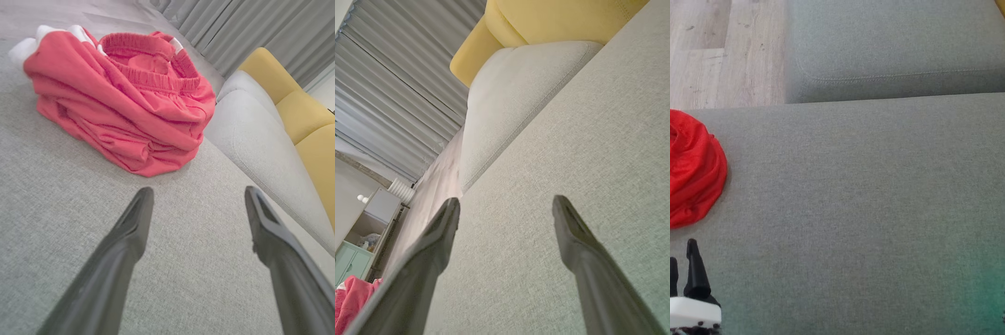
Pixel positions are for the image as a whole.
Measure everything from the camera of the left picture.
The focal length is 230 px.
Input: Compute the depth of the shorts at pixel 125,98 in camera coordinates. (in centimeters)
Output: ~19.8 centimeters
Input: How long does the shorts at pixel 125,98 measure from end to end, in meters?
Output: ~0.193 meters
